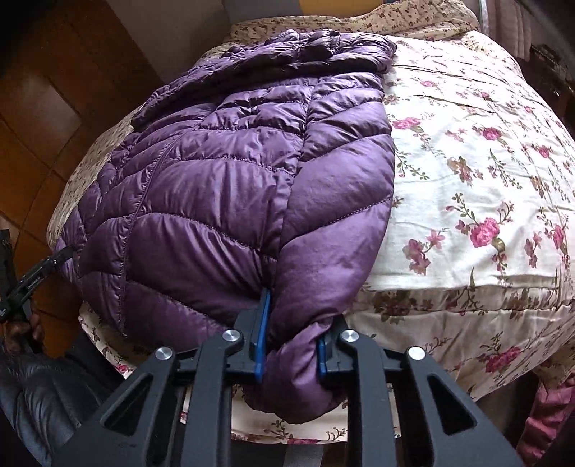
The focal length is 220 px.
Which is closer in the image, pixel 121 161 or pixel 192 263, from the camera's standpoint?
pixel 192 263

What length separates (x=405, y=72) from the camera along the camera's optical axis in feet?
0.676

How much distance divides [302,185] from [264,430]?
18.5cm

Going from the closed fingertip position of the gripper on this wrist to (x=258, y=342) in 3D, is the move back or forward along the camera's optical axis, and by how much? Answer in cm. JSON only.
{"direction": "back", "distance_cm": 5.2}

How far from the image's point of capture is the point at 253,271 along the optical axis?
12.0cm

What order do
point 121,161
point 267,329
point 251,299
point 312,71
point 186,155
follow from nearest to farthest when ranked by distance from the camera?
point 267,329 → point 251,299 → point 186,155 → point 312,71 → point 121,161

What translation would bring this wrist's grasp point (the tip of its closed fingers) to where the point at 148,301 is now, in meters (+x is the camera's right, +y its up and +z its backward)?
(-0.098, -0.006, -0.002)

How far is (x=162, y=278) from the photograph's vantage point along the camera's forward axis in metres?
0.130

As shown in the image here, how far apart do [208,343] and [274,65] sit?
0.315 meters

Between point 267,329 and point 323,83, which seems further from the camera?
point 323,83

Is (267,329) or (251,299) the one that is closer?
(267,329)

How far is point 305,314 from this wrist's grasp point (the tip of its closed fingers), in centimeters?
4.6

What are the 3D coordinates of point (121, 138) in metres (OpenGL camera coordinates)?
(-0.449, 0.281, -0.431)

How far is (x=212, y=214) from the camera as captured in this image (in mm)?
135

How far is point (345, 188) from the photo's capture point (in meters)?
0.113

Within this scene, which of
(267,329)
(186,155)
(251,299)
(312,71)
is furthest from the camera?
(312,71)

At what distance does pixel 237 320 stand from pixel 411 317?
98mm

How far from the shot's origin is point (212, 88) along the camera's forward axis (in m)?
0.259

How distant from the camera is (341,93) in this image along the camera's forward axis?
0.546 ft

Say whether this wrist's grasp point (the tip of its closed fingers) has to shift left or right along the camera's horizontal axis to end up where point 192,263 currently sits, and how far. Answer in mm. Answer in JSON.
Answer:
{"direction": "left", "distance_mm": 58}

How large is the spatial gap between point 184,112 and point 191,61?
1566 millimetres

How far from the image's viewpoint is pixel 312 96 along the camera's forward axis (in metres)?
0.186

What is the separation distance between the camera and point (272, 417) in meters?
0.133

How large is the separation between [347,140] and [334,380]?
0.141 m

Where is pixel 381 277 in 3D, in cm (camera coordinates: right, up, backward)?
(5.4, -2.0, -11.8)

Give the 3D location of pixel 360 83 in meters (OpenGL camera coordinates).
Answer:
(0.078, 0.166, -0.179)

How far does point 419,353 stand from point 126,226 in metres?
0.221
